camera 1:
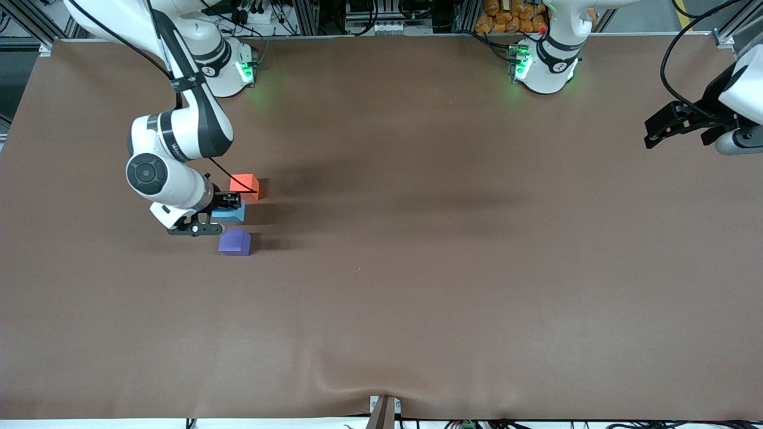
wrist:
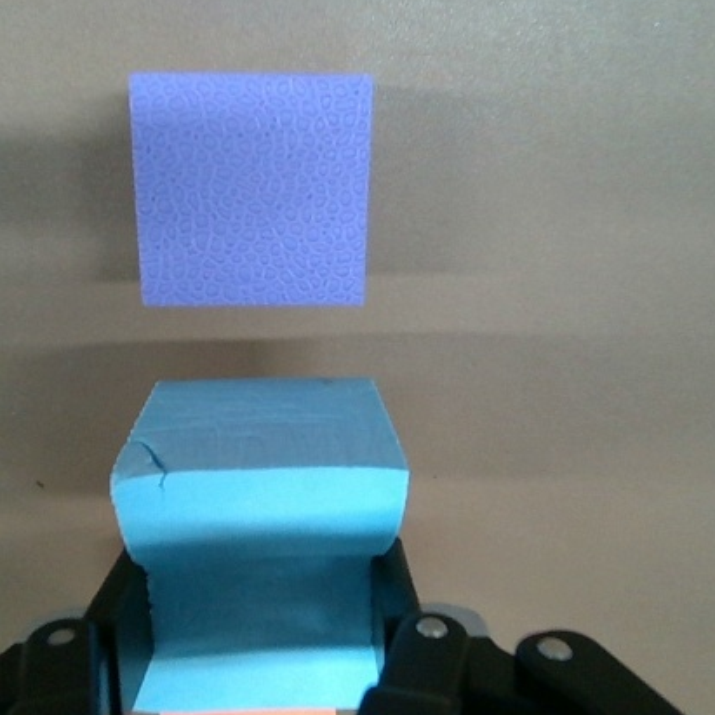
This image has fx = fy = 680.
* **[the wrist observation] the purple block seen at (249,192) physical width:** 2.3 inches
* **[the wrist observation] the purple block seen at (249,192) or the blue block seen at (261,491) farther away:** the purple block
